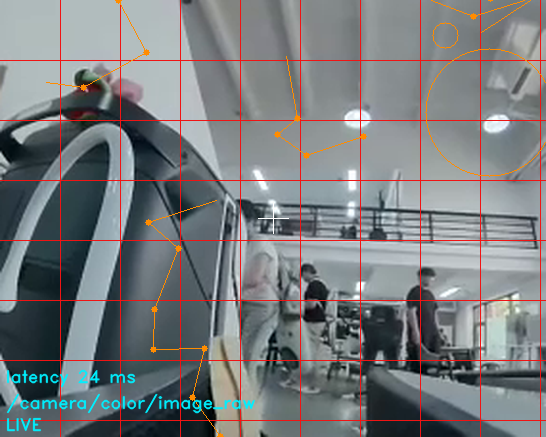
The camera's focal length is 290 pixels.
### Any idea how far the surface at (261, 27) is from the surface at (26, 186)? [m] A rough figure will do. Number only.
6.4

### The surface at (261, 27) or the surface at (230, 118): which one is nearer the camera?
surface at (261, 27)

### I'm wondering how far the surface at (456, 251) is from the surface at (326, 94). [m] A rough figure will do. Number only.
4.8

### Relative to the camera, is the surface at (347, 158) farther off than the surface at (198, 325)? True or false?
True

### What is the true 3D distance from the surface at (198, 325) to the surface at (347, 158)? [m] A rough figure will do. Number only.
7.4

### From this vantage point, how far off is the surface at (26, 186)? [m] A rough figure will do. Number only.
0.5

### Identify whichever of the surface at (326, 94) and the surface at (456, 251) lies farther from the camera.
surface at (326, 94)

